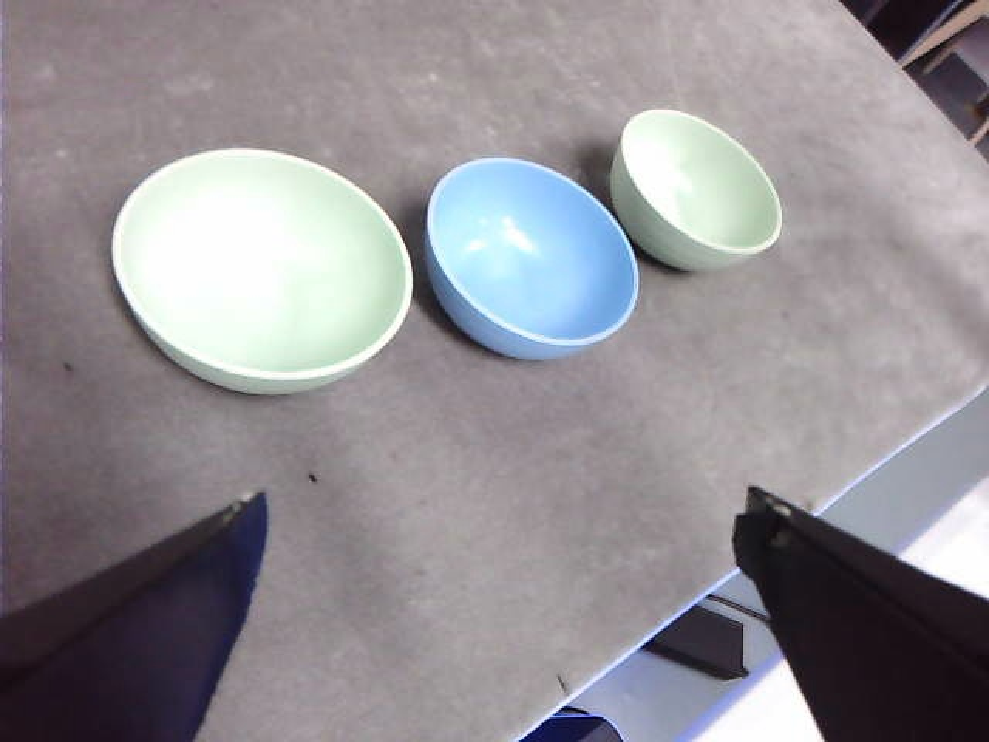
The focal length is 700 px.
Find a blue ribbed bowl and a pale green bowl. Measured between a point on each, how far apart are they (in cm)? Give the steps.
Blue ribbed bowl: pixel (529, 255), depth ≈ 47.4 cm
Pale green bowl: pixel (265, 268), depth ≈ 39.1 cm
Offset across the image ≈ 15.1 cm
Depth offset = 47.4 - 39.1 = 8.3 cm
Total distance = sqrt(offset across the image^2 + depth offset^2) = sqrt(15.1^2 + 8.3^2) = 17.2 cm
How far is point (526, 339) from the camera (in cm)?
37.9
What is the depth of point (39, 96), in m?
0.40
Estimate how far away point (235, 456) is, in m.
0.34
